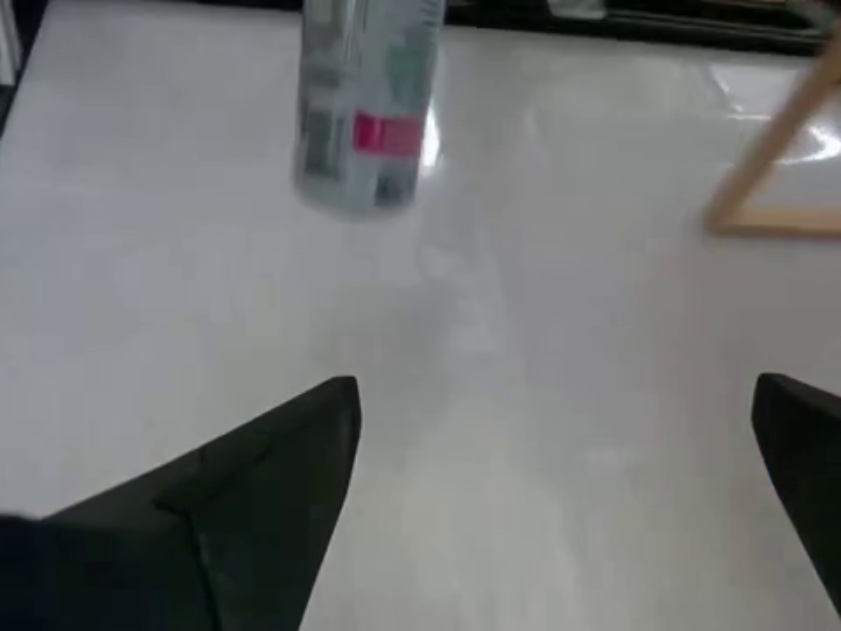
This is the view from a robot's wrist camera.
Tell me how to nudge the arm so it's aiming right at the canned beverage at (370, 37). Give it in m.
left 0.063 m; up 0.079 m
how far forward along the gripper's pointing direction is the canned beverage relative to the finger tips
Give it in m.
0.151 m
